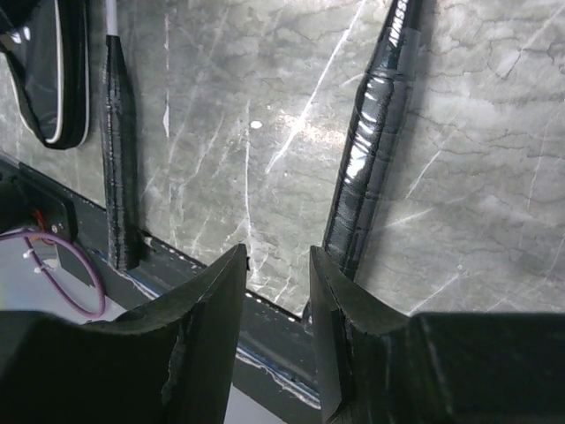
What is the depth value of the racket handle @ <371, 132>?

0.168 metres.

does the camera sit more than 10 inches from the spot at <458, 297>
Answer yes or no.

No.

